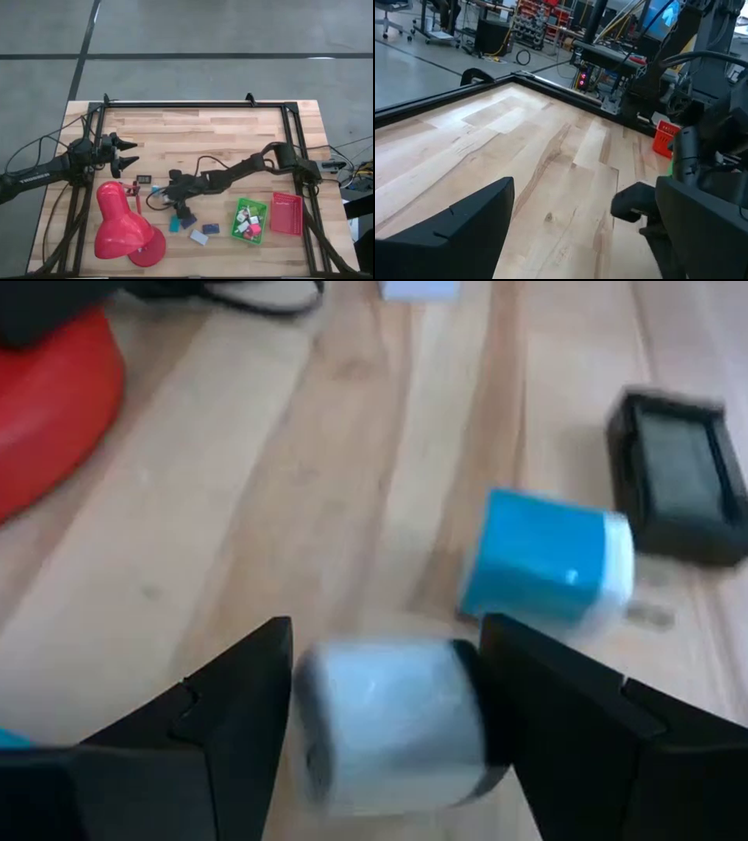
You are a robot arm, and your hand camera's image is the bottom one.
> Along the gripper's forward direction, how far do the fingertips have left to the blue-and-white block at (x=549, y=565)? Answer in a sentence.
Along the gripper's pointing direction, the blue-and-white block at (x=549, y=565) lies ahead of the fingertips by 1.1 cm.
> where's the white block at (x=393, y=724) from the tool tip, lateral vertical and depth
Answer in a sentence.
The hand-frame displacement from the fingertips to the white block at (x=393, y=724) is 0.4 cm left, 0.2 cm down and 2.4 cm back.
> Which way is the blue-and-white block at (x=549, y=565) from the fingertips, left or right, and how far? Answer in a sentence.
The sideways correction needed to align the end effector with the blue-and-white block at (x=549, y=565) is 3.4 cm right.
